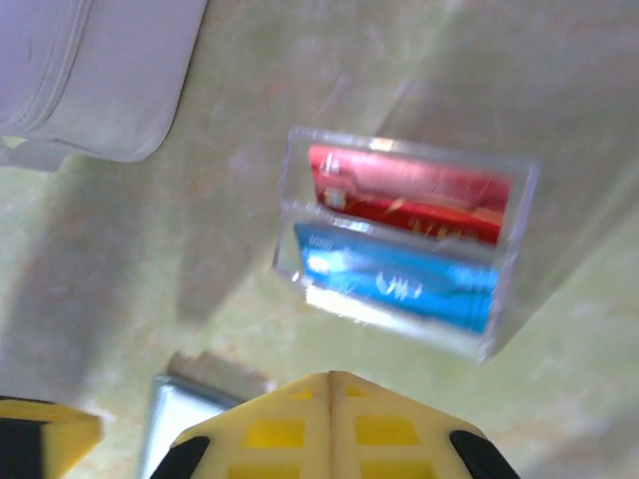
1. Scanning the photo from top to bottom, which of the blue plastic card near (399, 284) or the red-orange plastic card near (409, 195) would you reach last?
The blue plastic card
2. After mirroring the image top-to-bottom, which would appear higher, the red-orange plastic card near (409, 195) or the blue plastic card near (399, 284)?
The blue plastic card
